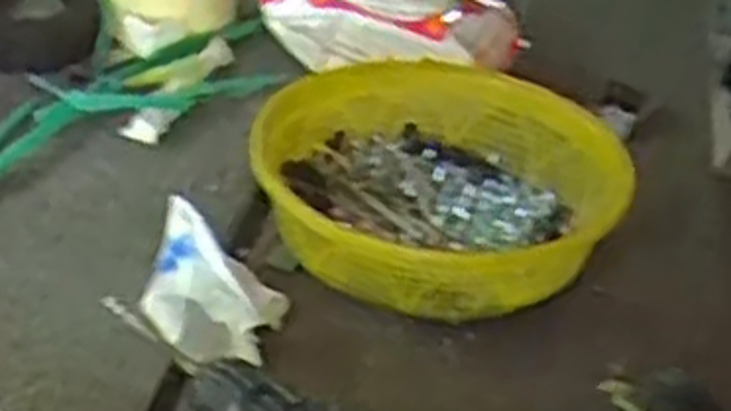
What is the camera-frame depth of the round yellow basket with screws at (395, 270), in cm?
68.8
